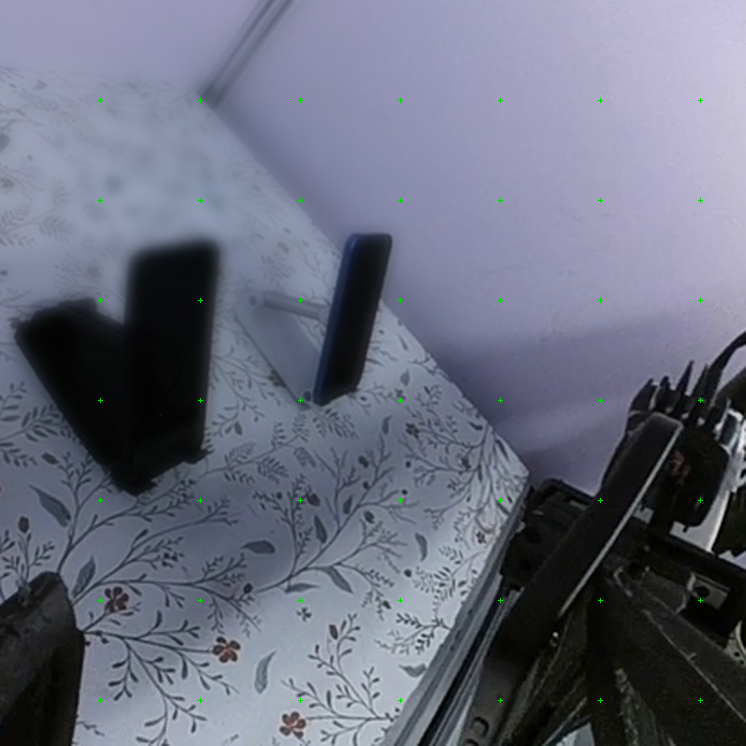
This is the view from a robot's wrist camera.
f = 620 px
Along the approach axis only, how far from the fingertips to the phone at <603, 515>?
0.9cm
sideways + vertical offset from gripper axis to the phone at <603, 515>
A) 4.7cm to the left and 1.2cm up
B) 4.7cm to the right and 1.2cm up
B)
